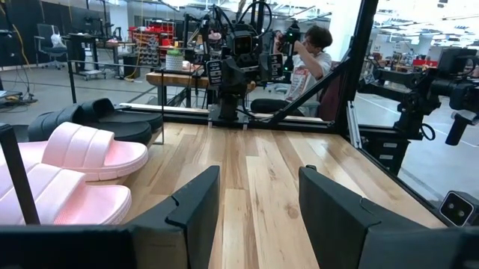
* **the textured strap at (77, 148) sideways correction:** 23.6 cm to the left
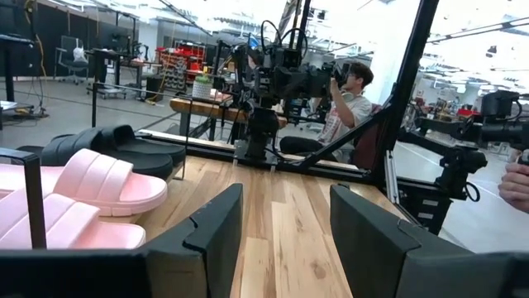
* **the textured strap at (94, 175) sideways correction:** 23.2 cm to the left
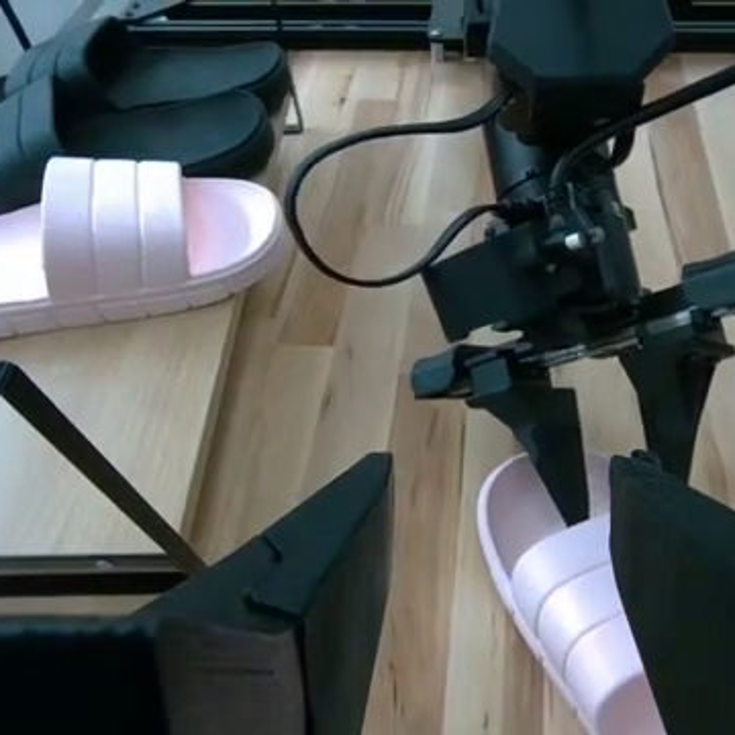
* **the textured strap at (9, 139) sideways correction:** 28.0 cm to the left
